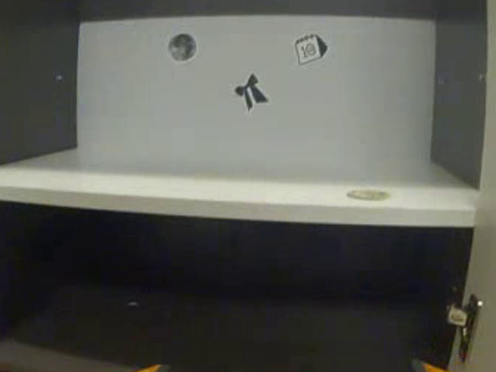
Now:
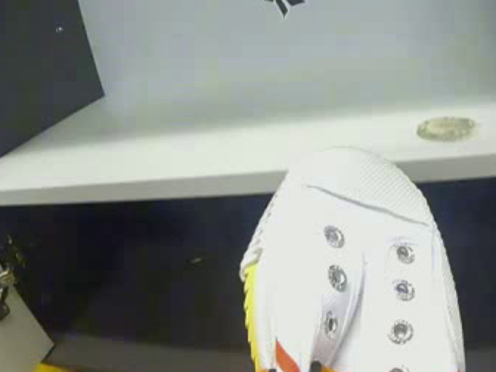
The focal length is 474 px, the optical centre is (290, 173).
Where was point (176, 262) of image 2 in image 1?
[110, 302]
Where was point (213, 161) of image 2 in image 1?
[178, 192]
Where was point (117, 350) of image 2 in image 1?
[43, 356]
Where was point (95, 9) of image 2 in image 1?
[90, 69]
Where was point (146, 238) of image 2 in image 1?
[82, 279]
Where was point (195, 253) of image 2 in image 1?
[130, 298]
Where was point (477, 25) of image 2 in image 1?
[402, 137]
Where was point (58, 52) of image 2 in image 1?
[51, 97]
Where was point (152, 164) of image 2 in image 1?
[136, 190]
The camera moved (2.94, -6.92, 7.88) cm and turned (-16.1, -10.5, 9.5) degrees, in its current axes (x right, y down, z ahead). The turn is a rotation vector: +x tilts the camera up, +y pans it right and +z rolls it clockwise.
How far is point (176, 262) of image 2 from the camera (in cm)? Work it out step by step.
Same point in image 1: (110, 302)
Lens distortion: too large to triangulate
Estimated depth ≈ 50.8 cm
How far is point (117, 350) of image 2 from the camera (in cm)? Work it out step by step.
Same point in image 1: (43, 356)
Lens distortion: too large to triangulate
Estimated depth ≈ 38.2 cm
